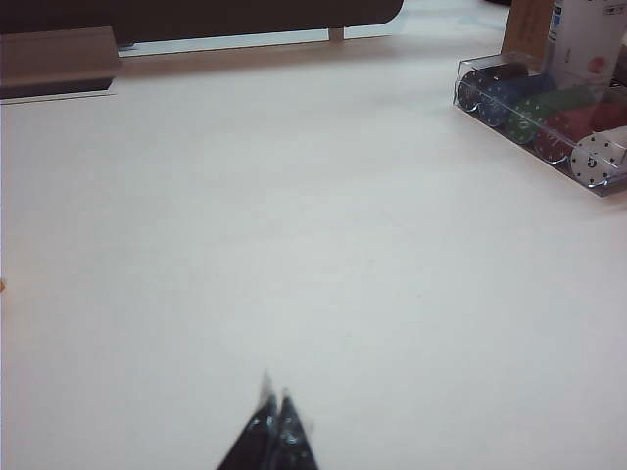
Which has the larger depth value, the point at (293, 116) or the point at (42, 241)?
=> the point at (293, 116)
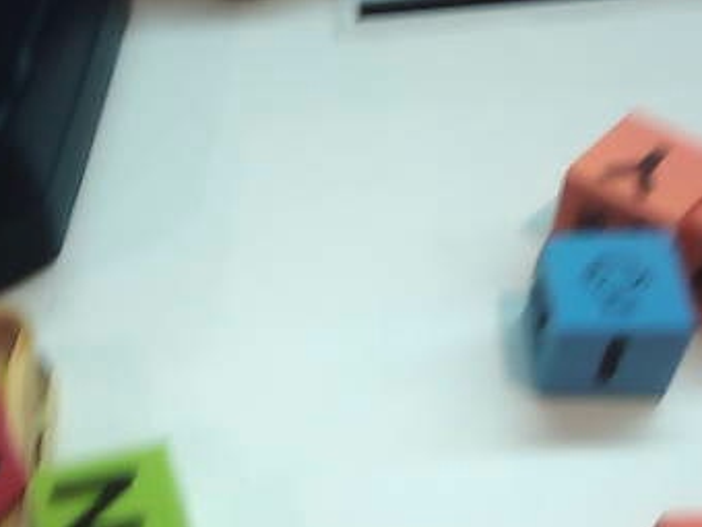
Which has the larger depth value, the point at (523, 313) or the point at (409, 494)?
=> the point at (523, 313)
